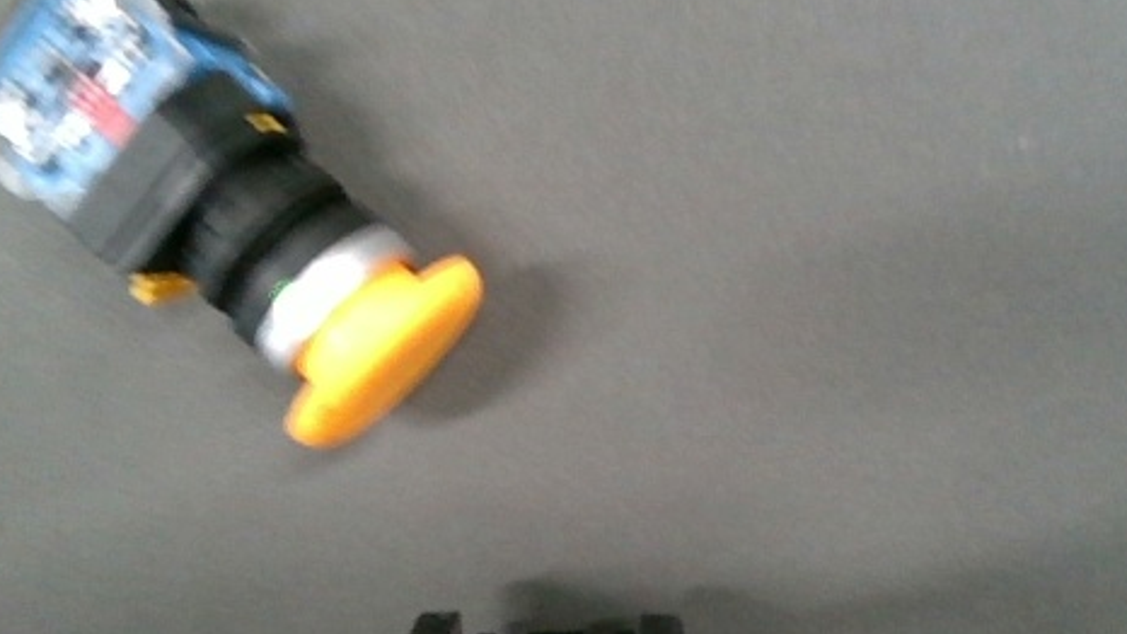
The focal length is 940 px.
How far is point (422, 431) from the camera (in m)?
0.173
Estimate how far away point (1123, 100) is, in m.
0.154
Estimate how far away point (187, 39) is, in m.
0.142
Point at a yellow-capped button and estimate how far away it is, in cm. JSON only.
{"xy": [397, 325], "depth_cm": 14.0}
